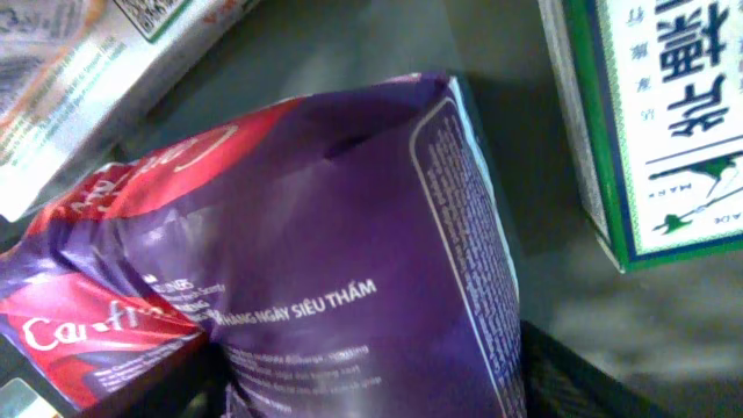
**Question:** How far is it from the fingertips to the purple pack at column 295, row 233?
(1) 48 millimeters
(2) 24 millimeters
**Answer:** (1) 48 millimeters

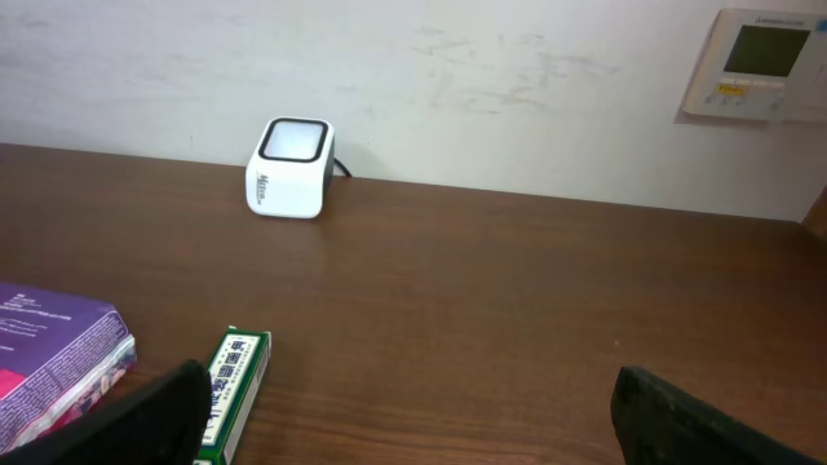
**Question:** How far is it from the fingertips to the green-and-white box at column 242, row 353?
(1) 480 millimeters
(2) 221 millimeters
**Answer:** (2) 221 millimeters

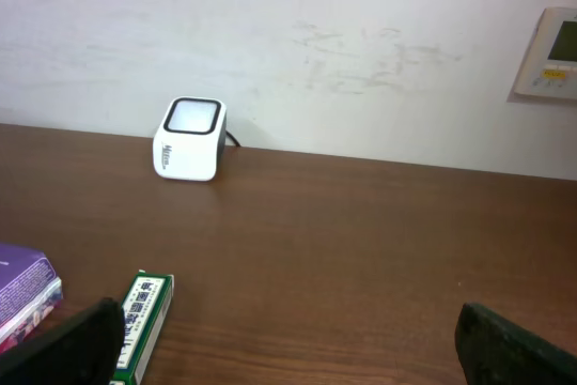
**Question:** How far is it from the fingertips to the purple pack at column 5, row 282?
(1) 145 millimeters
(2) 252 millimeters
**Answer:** (2) 252 millimeters

